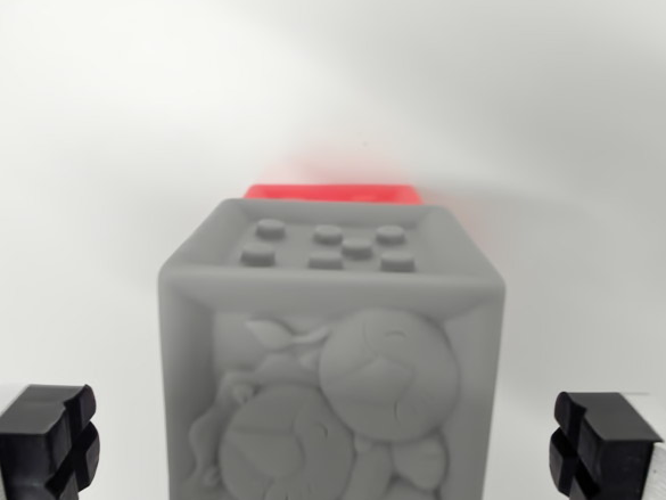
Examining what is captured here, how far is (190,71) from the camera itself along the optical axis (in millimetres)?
186

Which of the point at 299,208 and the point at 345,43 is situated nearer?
the point at 299,208

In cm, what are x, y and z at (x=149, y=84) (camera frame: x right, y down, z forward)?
(-5.9, -5.3, 18.7)

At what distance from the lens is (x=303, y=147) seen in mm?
191

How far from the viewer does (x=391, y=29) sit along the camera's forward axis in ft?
0.59

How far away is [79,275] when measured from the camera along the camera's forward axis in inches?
8.08

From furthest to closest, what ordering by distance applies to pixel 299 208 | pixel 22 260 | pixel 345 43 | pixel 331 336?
pixel 22 260
pixel 345 43
pixel 299 208
pixel 331 336

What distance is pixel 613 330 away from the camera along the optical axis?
20.6 centimetres

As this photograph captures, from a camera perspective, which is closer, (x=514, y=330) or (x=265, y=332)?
(x=265, y=332)

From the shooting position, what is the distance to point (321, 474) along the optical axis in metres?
0.10

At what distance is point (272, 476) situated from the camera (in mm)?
102

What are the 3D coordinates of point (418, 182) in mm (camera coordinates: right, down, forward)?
(29, -23, 193)

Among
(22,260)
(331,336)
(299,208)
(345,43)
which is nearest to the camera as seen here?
(331,336)

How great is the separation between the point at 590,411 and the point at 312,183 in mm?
116

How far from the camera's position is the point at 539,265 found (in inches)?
7.88

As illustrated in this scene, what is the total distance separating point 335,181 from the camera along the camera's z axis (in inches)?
7.63

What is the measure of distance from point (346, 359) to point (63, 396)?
2.11 inches

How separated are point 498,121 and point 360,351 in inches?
4.70

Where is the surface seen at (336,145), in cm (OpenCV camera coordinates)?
(0.1, -3.5, 19.1)

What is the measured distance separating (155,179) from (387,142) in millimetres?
79

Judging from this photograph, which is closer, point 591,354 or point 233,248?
point 233,248

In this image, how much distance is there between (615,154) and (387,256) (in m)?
0.12

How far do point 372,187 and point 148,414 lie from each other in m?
0.12
